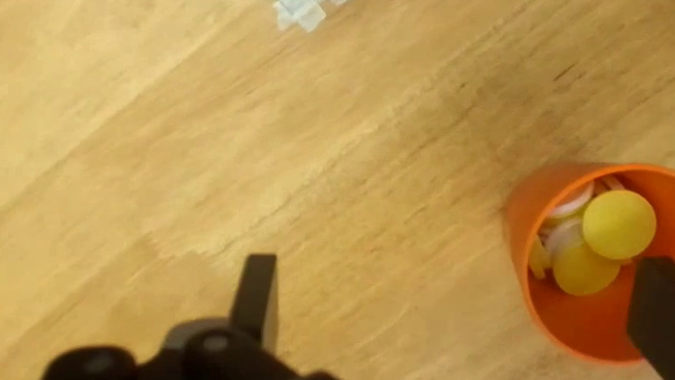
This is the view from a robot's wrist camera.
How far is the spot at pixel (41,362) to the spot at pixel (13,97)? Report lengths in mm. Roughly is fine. The distance is about 142 millimeters.
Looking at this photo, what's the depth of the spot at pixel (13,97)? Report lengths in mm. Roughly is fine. Estimated at 329 millimeters.
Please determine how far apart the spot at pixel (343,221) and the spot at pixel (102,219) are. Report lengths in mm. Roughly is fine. Just about 124 millimeters.
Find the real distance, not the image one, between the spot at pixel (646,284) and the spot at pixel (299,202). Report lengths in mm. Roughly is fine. They're about 201 millimeters apart.
